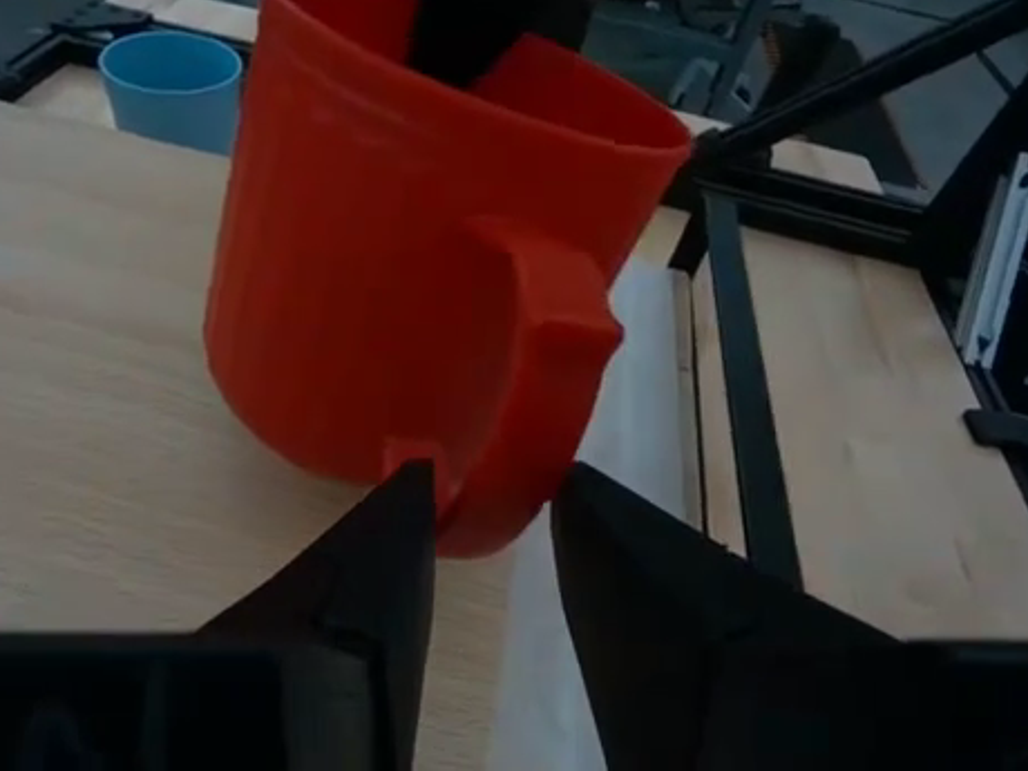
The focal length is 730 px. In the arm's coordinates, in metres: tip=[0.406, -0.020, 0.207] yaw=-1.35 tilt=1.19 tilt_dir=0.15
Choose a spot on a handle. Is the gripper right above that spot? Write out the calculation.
Handle: pixel (566, 327)
Where the gripper would land: (507, 502)
Gap right in the picture ≈ 0.002 m
Gap up in the picture ≈ 0.007 m
Picture right, in the arm's axes = (cos(yaw), sin(yaw)) = (cos(-1.35), sin(-1.35)) = (0.219, -0.976)
Picture up, in the arm's axes = (-sin(yaw), cos(yaw)) = (0.976, 0.219)
Move = gap right * picture right + gap up * picture up = 0.002 * (0.219, -0.976) + 0.007 * (0.976, 0.219) = (0.007, 0.000) m
Goal = tip + move = (0.406, -0.020) + (0.007, 0.000) = (0.413, -0.020) m
Distance to move = sqrt(0.007^2 + 0.000^2) = 0.007 m
Lined up (within 0.02 m)? 0.007 < 0.02, so yes
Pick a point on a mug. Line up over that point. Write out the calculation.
Mug: pixel (439, 211)
Where the gripper would land: (507, 502)
Gap right in the picture ≈ -0.016 m
Gap up in the picture ≈ 0.034 m
Picture right, in the arm's axes = (cos(yaw), sin(yaw)) = (cos(-1.35), sin(-1.35)) = (0.219, -0.976)
Picture up, in the arm's axes = (-sin(yaw), cos(yaw)) = (0.976, 0.219)
Move = gap right * picture right + gap up * picture up = -0.016 * (0.219, -0.976) + 0.034 * (0.976, 0.219) = (0.030, 0.023) m
Goal = tip + move = (0.406, -0.020) + (0.030, 0.023) = (0.436, 0.003) m
Distance to move = sqrt(0.030^2 + 0.023^2) = 0.038 m
Already lined up (within 0.02 m)? 0.038 >= 0.02, so no
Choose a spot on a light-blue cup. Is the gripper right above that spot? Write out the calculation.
Light-blue cup: pixel (170, 70)
Where the gripper would land: (507, 502)
Gap right in the picture ≈ -0.161 m
Gap up in the picture ≈ 0.382 m
Picture right, in the arm's axes = (cos(yaw), sin(yaw)) = (cos(-1.35), sin(-1.35)) = (0.219, -0.976)
Picture up, in the arm's axes = (-sin(yaw), cos(yaw)) = (0.976, 0.219)
Move = gap right * picture right + gap up * picture up = -0.161 * (0.219, -0.976) + 0.382 * (0.976, 0.219) = (0.338, 0.241) m
Goal = tip + move = (0.406, -0.020) + (0.338, 0.241) = (0.744, 0.221) m
Distance to move = sqrt(0.338^2 + 0.241^2) = 0.415 m
Lined up (within 0.02 m)? 0.415 >= 0.02, so no
